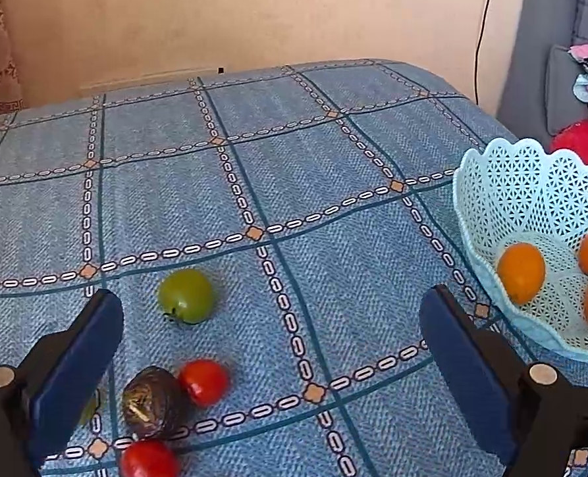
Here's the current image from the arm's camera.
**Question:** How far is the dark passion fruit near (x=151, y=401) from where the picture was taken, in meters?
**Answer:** Approximately 0.182 m

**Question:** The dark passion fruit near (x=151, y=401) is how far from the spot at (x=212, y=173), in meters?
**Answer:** Approximately 0.212 m

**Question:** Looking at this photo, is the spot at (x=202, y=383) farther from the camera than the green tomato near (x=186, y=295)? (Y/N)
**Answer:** N

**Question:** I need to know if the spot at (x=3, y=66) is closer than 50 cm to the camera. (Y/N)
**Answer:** N

